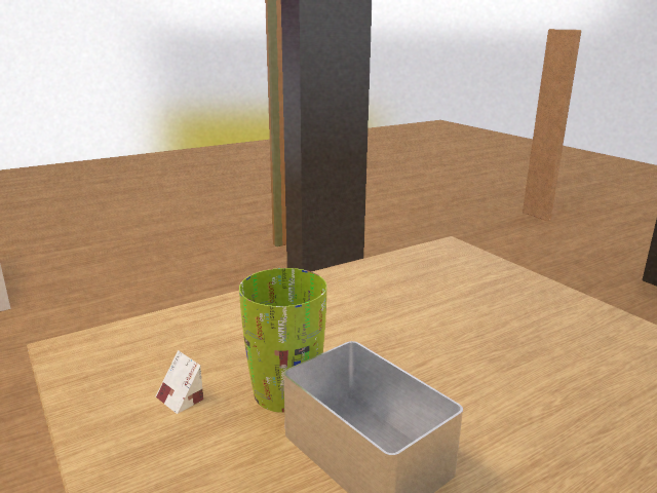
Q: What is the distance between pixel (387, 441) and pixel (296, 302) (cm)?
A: 18.5 cm
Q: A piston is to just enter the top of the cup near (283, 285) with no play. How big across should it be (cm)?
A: 9.1 cm
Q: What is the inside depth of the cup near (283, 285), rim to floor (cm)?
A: 13.3 cm
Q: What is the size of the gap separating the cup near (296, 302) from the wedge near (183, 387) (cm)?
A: 5.1 cm
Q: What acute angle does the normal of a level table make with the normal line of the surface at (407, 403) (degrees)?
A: 90°
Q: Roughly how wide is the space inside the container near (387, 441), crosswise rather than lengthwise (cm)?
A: 9.4 cm
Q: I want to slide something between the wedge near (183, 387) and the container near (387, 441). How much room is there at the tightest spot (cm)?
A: 11.1 cm
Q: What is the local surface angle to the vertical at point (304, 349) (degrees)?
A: 4°
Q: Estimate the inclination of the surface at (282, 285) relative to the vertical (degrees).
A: 2°
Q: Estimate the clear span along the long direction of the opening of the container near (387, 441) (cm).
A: 14.9 cm
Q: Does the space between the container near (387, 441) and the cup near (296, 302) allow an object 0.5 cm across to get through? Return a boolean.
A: true
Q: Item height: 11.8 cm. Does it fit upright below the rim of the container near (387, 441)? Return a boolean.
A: false
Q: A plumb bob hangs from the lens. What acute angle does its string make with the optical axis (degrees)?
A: 68°
